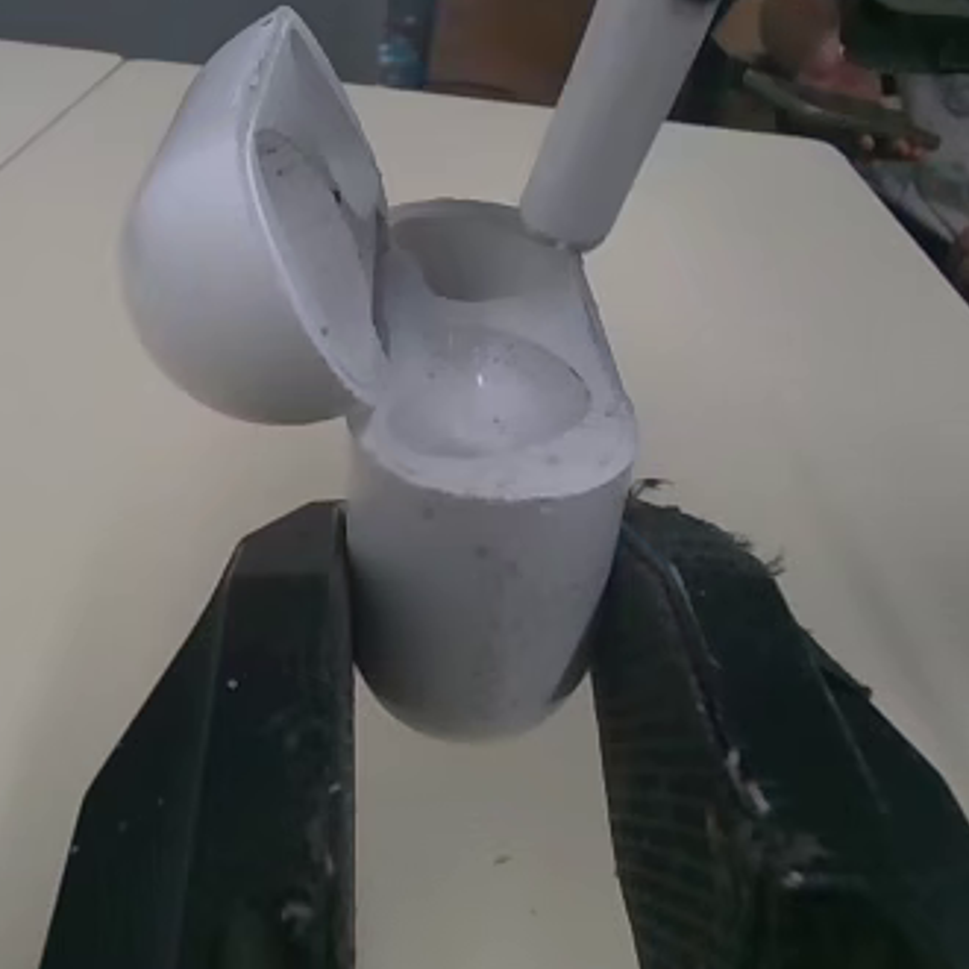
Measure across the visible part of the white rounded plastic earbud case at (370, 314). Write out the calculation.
Physical size ~ 5.0 cm
Endpoints: (207, 66), (583, 637)
Size in the image = sqrt((583 - 207)**2 + (637 - 66)**2) = 684 px
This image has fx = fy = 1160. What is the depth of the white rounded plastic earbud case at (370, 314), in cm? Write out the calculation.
Distance = focal length * physical size / size in the image = 1160 * 5.0 / 684 = 8.5 cm
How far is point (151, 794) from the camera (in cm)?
6.4
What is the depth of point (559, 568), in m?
0.077
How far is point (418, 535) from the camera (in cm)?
7.7
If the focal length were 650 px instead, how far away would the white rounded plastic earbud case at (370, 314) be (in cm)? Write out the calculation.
Distance = focal length * physical size / size in the image = 650 * 5.0 / 684 = 4.8 cm
